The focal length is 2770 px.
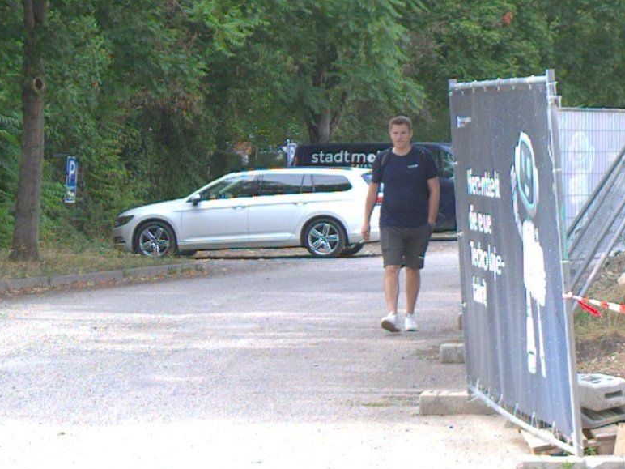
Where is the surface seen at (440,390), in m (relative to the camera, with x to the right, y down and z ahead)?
(0.84, 1.02, 18.41)

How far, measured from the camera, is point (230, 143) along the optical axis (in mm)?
52488

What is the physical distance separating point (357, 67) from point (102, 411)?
40.8 meters

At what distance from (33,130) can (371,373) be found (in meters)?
22.8

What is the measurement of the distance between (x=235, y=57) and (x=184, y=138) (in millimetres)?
2458

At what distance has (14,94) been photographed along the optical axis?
1598 inches

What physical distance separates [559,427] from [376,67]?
4005cm

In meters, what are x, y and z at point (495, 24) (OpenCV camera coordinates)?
(4.37, -4.98, 66.83)

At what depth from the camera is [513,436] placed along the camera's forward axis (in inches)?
619

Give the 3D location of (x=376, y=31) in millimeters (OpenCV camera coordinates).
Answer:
(1216, -3826, 52740)

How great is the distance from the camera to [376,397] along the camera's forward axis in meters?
17.8

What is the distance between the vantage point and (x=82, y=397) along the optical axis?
58.9 feet

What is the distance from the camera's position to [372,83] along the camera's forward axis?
177ft

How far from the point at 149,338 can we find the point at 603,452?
953cm

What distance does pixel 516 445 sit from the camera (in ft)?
50.1

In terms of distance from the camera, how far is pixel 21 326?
79.5 ft

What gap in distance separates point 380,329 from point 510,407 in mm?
6731

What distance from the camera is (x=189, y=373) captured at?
19685 mm
